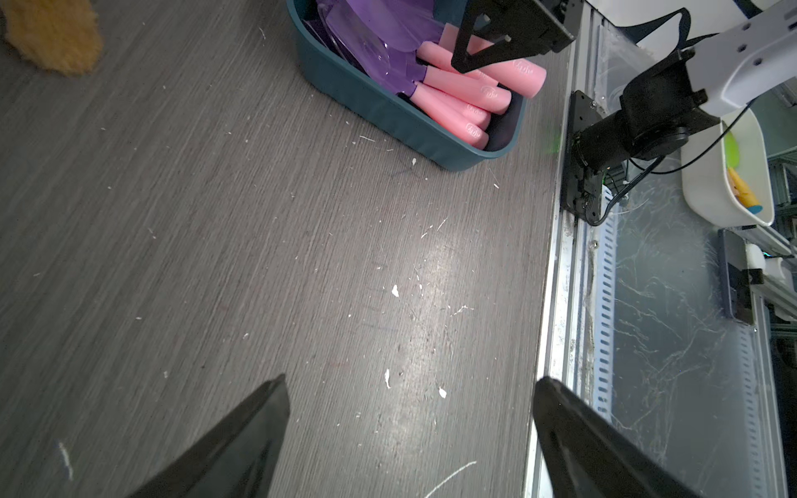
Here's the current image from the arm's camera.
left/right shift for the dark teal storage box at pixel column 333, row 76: left 2.6 inches
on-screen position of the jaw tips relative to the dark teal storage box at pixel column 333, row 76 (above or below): below
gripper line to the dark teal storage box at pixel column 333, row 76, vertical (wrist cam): up 3.8 inches
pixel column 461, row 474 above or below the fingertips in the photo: below
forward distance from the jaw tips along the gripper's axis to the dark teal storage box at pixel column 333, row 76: 8.8 inches
